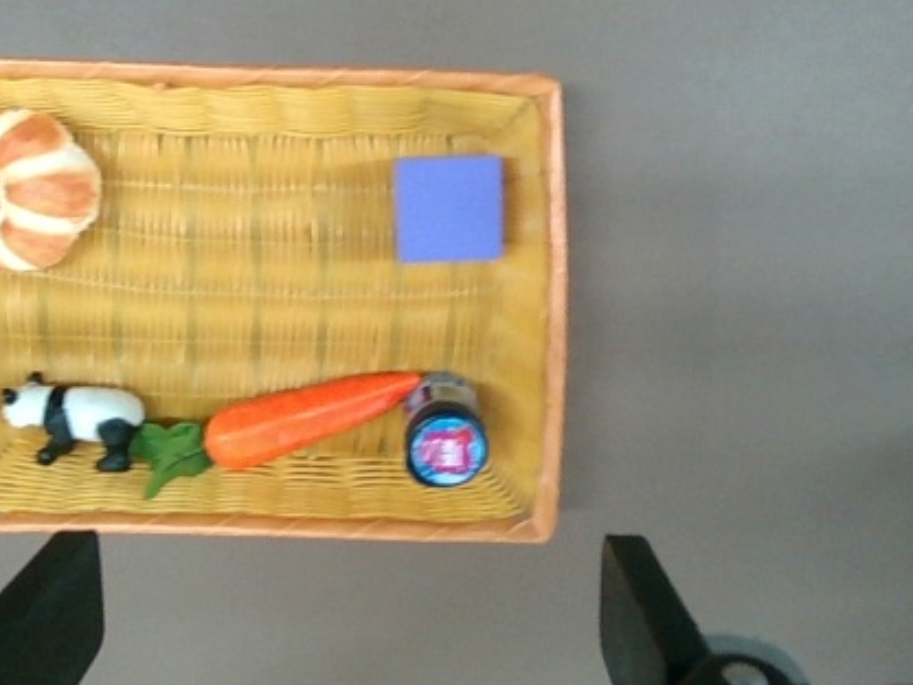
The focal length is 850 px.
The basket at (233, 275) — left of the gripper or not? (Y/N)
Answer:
Y.
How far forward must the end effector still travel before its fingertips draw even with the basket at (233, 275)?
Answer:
0.397 metres.
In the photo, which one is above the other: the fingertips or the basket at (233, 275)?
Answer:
The basket at (233, 275).
